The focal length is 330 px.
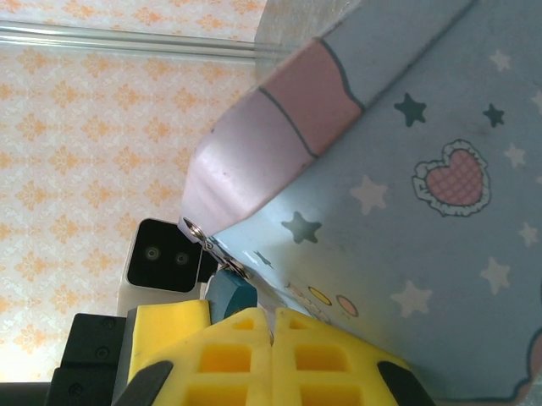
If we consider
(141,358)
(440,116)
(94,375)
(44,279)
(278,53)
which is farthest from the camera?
(44,279)

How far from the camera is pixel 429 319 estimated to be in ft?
0.21

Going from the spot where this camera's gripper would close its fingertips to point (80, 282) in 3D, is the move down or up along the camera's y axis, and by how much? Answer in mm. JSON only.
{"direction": "down", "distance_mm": 134}

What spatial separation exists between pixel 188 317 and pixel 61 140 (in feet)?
2.37

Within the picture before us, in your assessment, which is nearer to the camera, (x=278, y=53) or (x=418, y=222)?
(x=418, y=222)

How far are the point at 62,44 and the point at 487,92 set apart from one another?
85.3 cm

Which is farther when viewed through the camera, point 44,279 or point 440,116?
point 44,279

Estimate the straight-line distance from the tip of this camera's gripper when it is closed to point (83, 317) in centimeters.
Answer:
12.4

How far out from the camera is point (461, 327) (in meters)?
0.06

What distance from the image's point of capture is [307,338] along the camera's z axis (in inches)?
2.89

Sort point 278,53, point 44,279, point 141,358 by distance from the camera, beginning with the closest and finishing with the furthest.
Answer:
point 141,358 → point 278,53 → point 44,279

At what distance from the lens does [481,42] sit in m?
0.06

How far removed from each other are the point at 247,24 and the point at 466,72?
73.2 cm

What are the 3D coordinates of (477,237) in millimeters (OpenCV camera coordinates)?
(38, 7, 61)

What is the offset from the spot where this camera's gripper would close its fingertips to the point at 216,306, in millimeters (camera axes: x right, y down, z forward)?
(-21, 3, 24)

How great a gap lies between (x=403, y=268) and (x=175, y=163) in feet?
2.38

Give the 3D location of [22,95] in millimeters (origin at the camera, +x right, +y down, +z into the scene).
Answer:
(-520, -217, 677)

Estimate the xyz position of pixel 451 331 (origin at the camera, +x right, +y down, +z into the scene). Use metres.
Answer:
(0.034, 0.025, 0.064)

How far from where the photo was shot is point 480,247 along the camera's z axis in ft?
0.20

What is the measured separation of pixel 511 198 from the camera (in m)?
0.06

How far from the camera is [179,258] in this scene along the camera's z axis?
0.668 feet

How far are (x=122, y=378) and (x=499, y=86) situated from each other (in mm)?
167

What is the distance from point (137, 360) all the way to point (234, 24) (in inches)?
28.45

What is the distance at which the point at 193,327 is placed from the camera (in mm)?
117

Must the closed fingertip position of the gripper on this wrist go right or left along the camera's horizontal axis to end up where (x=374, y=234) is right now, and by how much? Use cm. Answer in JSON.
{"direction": "right", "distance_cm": 1.9}

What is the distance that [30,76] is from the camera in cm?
68.3

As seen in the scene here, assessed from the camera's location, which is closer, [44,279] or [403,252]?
[403,252]
